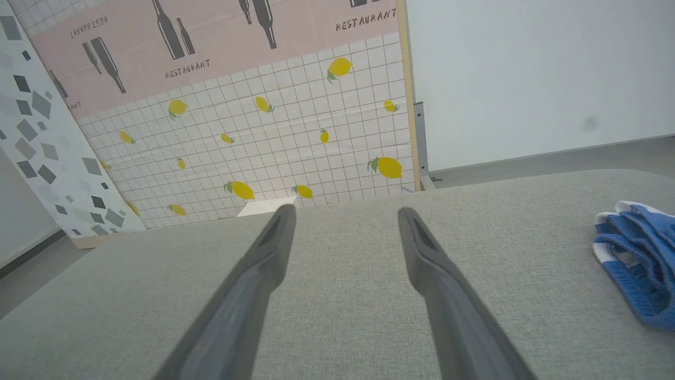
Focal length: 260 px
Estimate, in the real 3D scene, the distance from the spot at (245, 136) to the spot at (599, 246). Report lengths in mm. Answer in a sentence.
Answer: From the spot at (245, 136) to the spot at (599, 246) it is 944 millimeters.
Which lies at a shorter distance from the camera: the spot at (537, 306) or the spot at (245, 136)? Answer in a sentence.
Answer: Between the spot at (537, 306) and the spot at (245, 136), the one closer to the camera is the spot at (537, 306).
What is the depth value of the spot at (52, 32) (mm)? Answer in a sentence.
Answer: The distance between the camera and the spot at (52, 32) comes out to 832 millimeters.
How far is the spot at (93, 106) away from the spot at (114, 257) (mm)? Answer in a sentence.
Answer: A string stretched from the spot at (93, 106) to the spot at (114, 257) would measure 831 millimeters.
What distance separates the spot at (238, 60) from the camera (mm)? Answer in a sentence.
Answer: From the viewpoint of this photo, the spot at (238, 60) is 820 millimeters away.
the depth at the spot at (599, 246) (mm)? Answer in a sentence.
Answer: From the viewpoint of this photo, the spot at (599, 246) is 231 millimeters away.
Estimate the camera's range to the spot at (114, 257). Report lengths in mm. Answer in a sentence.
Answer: Measured from the camera, the spot at (114, 257) is 468 millimeters away.
